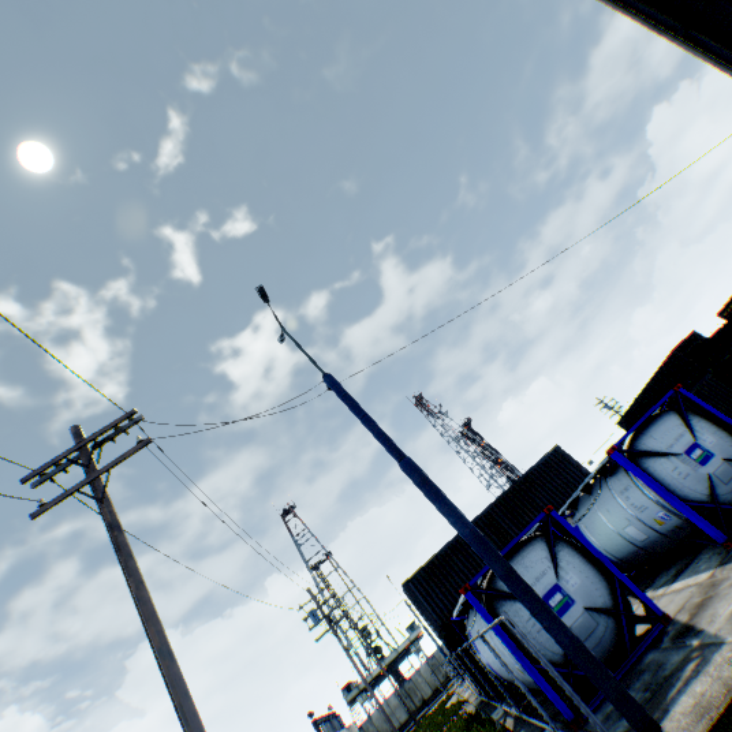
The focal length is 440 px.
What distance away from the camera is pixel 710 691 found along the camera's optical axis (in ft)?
18.4

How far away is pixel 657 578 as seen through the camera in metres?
12.6

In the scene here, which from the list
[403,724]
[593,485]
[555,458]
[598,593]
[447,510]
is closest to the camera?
[447,510]

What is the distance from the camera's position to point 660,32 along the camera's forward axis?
8120 mm

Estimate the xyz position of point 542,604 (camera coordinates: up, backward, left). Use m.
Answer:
(-3.67, -6.77, -2.73)

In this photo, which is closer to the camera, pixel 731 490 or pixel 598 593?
pixel 598 593

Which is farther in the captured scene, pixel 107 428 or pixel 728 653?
pixel 107 428

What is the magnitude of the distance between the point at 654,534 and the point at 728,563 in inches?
116

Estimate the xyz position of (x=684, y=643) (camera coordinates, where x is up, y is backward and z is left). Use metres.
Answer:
(-4.68, -7.44, -5.39)

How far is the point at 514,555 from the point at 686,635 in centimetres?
333

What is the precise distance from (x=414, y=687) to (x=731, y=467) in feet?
175

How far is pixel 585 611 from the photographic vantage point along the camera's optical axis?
30.4 feet

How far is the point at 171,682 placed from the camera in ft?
20.1

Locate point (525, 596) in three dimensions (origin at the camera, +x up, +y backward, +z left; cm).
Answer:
(-359, -686, -249)

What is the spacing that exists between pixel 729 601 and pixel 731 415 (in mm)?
20723

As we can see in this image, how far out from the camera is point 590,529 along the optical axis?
47.2 feet

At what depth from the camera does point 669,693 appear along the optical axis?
254 inches

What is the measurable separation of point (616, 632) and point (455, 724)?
1431 cm

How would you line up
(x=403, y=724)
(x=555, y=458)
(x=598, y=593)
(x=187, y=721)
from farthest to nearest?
(x=403, y=724)
(x=555, y=458)
(x=598, y=593)
(x=187, y=721)

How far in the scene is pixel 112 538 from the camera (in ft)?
24.4

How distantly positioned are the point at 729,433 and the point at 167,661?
527 inches

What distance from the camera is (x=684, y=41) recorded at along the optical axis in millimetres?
7919

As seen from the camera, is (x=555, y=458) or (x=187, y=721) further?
(x=555, y=458)
